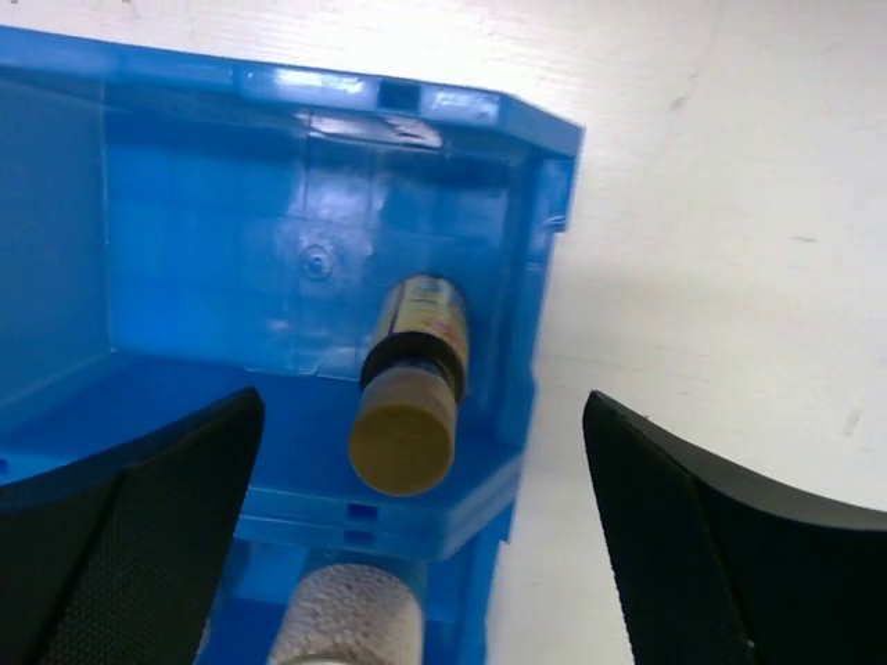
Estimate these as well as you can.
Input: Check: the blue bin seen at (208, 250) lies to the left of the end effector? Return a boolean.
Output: True
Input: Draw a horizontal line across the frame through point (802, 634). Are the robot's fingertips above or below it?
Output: Above
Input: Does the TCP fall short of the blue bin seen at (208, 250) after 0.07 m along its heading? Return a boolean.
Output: True
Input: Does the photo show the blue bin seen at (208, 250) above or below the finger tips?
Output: Above
